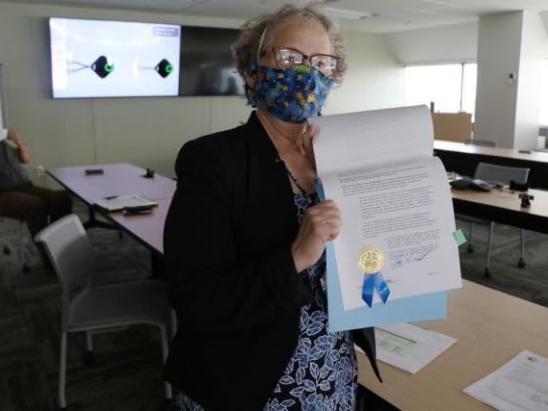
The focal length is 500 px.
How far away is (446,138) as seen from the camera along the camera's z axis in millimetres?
7482

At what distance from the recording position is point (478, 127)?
27.1 feet

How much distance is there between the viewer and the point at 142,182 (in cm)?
410

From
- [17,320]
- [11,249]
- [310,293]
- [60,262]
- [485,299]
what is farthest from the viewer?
[11,249]

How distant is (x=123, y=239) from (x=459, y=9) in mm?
5741

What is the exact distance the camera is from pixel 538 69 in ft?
26.0

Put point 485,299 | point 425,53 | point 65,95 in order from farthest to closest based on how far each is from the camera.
point 425,53, point 65,95, point 485,299

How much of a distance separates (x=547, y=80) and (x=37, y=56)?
812cm

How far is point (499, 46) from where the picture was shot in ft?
25.5

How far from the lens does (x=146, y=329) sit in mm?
3198

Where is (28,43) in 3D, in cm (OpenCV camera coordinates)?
(-334, -220, 685)

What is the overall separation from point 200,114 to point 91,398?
21.0ft

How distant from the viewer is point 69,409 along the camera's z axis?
2.42 meters

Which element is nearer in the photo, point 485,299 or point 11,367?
point 485,299

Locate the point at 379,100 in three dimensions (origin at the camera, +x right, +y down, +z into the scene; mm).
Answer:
(2255, -2233, 10585)

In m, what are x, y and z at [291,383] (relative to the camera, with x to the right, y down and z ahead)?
(0.04, 0.37, 1.03)

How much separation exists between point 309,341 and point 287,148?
410 mm

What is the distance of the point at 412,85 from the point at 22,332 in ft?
31.5

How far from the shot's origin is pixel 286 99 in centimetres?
105

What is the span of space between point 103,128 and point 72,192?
397cm

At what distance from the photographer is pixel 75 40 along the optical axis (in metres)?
6.82

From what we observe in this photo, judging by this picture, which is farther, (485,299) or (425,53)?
(425,53)

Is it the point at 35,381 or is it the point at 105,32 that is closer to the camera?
the point at 35,381
